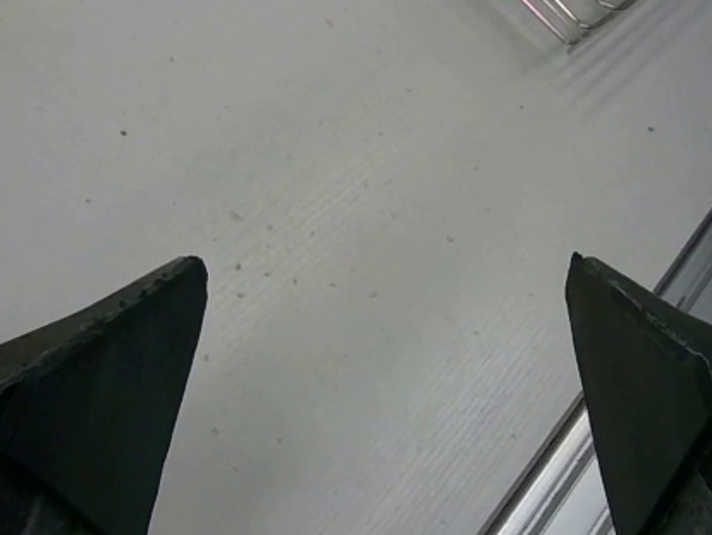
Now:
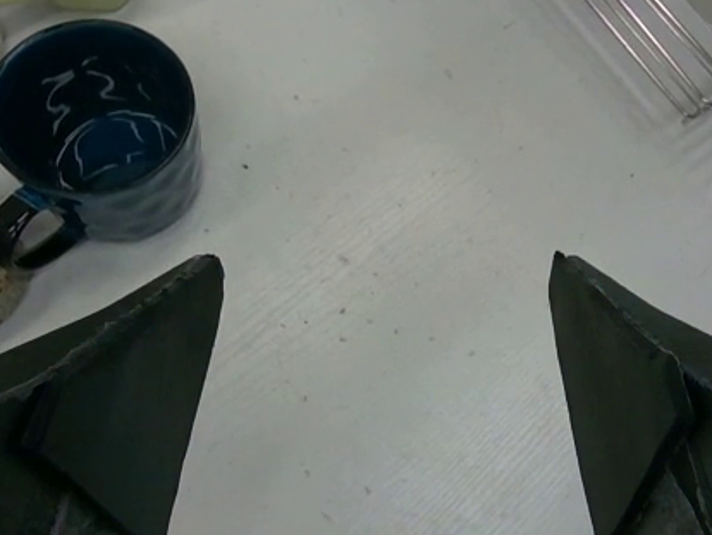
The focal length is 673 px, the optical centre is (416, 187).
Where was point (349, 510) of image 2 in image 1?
[264, 461]
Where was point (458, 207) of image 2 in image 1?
[349, 153]
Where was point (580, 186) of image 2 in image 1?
[470, 122]
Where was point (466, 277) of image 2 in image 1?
[363, 221]
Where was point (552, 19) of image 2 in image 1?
out of view
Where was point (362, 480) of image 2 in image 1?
[273, 431]
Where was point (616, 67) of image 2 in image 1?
[498, 4]
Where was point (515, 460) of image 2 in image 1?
[427, 392]
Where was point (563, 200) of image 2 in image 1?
[454, 137]
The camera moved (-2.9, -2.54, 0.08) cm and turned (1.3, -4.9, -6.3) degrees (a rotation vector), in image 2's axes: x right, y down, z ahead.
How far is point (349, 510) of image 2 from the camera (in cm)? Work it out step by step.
Same point in image 1: (264, 461)
Lens distortion: small
Without the rotation = (264, 461) rotated by (-1.3, 4.9, 6.3) degrees = (293, 459)
Shift in x = 293 - 349 = -56 px
Pixels from centre = 293 - 416 = -123 px
Depth = (focal length × move right - pixels from centre × move ahead) / shift = (673 × (-2.9) - (-123) × 0.08) / (-56) = (-1951.7 - (-9.84)) / (-56) = -1941.86 / (-56) = 34.7 cm
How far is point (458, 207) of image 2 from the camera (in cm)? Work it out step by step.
Same point in image 1: (349, 153)
Lens distortion: small
Without the rotation = (349, 153) rotated by (-1.3, 4.9, 6.3) degrees = (410, 164)
Shift in x = 410 - 458 = -48 px
Pixels from centre = 410 - 416 = -6 px
Depth = (focal length × move right - pixels from centre × move ahead) / shift = (673 × (-2.9) - (-6) × 0.08) / (-48) = (-1951.7 - (-0.48)) / (-48) = -1951.22 / (-48) = 40.7 cm
